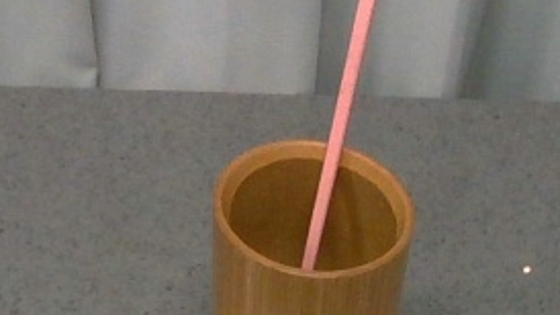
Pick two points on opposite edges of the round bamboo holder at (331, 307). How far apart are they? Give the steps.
True size ≈ 7.3 cm
Edges: (216, 306), (396, 308)
Apparent size = √((396 − 216)² + (308 − 306)²) = 180 px
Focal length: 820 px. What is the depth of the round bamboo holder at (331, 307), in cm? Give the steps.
Distance from the camera = focal length × true size / apparent size = 820 × 7.3 / 180 = 33.3 cm
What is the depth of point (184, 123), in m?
0.596
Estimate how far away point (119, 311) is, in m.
0.449
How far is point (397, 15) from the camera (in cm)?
61.5
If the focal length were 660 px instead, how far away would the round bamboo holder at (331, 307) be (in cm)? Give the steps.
Distance from the camera = focal length × true size / apparent size = 660 × 7.3 / 180 = 26.8 cm
